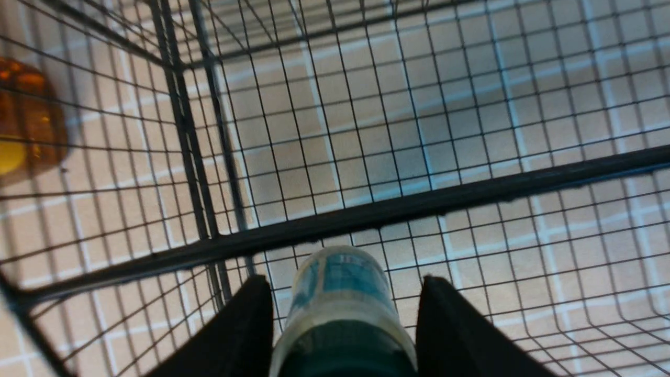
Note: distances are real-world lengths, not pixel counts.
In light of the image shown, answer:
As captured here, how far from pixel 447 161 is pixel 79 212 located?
0.664 feet

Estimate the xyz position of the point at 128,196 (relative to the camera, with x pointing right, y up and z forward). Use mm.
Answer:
(-114, -1, 259)

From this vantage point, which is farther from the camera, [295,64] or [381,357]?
[295,64]

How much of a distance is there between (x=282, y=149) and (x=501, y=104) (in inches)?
4.59

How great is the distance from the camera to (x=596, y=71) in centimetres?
24.4

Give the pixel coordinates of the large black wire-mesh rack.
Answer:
(419, 207)

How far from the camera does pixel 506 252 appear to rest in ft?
0.792

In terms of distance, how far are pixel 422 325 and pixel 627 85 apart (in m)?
0.203

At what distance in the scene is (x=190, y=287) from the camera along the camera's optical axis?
26.0 centimetres

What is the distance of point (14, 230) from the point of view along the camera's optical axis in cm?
26.2

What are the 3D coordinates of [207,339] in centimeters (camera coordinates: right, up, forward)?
(-2.3, -2.6, 8.5)

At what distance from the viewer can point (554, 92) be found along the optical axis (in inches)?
9.49

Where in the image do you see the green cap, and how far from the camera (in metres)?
(347, 351), 0.089 metres

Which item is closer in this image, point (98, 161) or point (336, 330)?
point (336, 330)

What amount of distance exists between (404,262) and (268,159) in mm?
90

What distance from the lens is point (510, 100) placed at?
0.246 metres

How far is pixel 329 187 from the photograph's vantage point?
9.88 inches

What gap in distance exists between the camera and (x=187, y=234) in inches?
10.12
